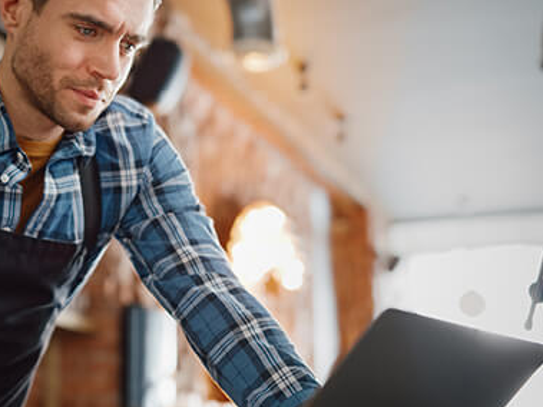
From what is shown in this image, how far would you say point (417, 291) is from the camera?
8.86 metres

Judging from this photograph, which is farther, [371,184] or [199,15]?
[371,184]

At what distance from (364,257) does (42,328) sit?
6.33m

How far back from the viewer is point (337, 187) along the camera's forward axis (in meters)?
7.05

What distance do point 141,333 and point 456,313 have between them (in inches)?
232

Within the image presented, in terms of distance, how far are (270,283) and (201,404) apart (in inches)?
39.7

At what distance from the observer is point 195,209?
4.67 feet

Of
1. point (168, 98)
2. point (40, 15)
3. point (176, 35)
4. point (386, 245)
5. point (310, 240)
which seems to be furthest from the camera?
point (386, 245)

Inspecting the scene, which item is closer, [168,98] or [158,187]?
[158,187]

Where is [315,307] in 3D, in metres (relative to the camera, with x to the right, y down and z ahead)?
(0.32, 0.77, 6.70)

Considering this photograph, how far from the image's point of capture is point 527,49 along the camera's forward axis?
5.06m

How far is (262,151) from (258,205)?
889 mm

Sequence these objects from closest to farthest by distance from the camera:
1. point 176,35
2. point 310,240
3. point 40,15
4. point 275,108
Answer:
point 40,15 < point 176,35 < point 275,108 < point 310,240

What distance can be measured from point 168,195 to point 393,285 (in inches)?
289

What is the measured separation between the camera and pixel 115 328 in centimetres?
364

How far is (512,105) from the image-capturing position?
5.90 metres

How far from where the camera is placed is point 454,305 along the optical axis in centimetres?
904

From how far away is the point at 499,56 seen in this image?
5134 mm

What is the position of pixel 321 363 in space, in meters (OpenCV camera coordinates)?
(0.36, 1.18, 6.65)

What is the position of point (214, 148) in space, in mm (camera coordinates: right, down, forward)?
(-313, -301, 4877)

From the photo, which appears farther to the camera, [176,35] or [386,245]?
[386,245]

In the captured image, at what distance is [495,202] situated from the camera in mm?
8099

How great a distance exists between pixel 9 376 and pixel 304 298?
16.2 feet
